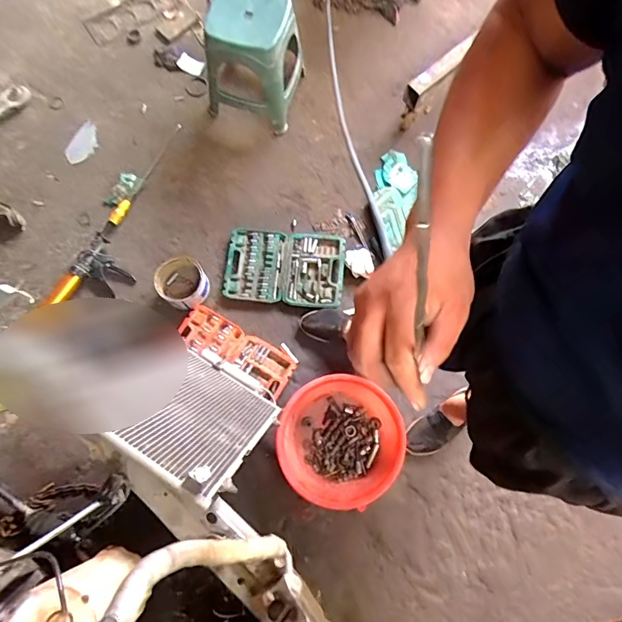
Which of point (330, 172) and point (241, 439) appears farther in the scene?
point (330, 172)

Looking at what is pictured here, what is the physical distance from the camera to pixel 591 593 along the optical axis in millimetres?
1259

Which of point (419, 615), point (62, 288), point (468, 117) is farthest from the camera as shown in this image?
point (62, 288)

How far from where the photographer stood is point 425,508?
1.364 metres

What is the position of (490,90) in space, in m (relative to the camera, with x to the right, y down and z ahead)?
(0.166, -0.204, 0.412)

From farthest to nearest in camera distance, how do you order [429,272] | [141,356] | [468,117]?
[141,356] > [468,117] > [429,272]

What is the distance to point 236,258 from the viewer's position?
1.503 m

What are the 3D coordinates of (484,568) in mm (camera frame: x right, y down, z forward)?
(503, 747, 1291)

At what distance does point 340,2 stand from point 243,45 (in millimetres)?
537

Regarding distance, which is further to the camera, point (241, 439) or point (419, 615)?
point (419, 615)

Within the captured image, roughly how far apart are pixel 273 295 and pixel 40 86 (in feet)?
3.613

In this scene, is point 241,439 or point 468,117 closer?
point 468,117

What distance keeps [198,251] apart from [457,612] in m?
1.342

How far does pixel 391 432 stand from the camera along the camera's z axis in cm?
135.6

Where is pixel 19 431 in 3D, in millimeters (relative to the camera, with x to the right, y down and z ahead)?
(-902, 373, 1375)

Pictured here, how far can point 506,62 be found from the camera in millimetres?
404

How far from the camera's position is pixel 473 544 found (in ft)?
4.329

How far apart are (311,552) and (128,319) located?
90.5 cm

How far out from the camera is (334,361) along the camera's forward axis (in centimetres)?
143.4

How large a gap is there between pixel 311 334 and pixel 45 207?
1035mm

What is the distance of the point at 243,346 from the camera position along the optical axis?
1432 mm

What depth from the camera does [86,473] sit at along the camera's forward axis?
134.4 cm

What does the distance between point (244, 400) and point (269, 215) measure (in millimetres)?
672
